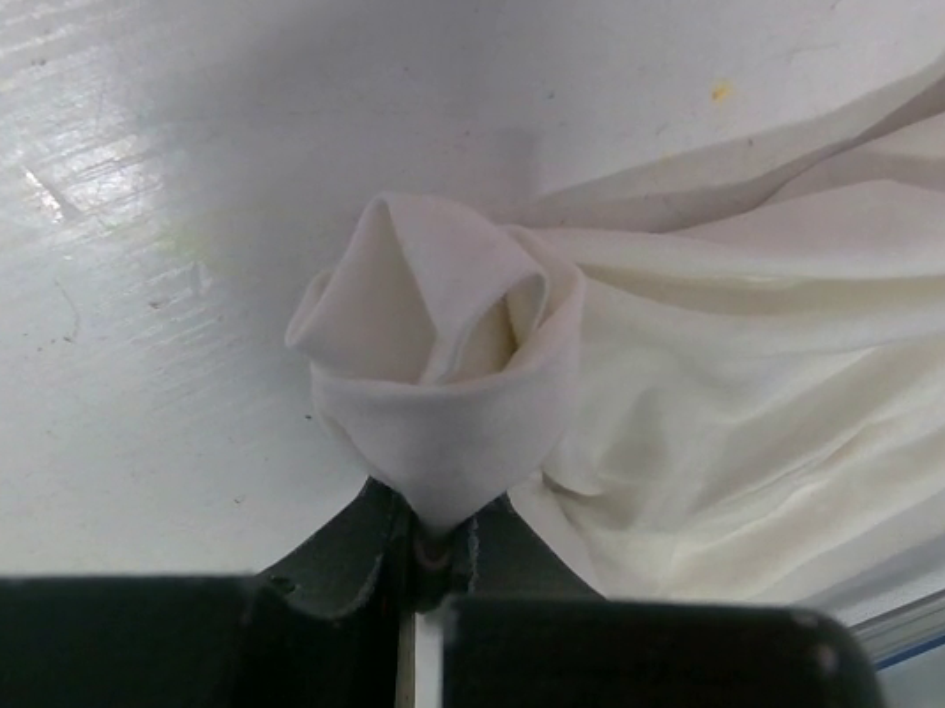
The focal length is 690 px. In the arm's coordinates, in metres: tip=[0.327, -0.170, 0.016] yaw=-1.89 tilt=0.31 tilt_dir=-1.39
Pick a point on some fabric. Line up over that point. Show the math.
Fabric: pixel (786, 392)
Where the gripper would land: (439, 430)
Offset right in the picture ~ 0.085 m
Offset up in the picture ~ -0.001 m
Picture right, in the arm's axes = (cos(yaw), sin(yaw)) = (cos(-1.89), sin(-1.89)) = (-0.314, -0.949)
Picture up, in the arm's axes = (-sin(yaw), cos(yaw)) = (0.949, -0.314)
Move = offset right * picture right + offset up * picture up = 0.085 * (-0.314, -0.949) + (-0.001) * (0.949, -0.314) = (-0.028, -0.080) m
Target = tip + move = (0.327, -0.170) + (-0.028, -0.080) = (0.299, -0.250) m
Distance to move = sqrt((-0.028)**2 + (-0.080)**2) = 0.085 m
Lined up to begin with (within 0.02 m)? 0.085 >= 0.02, so no
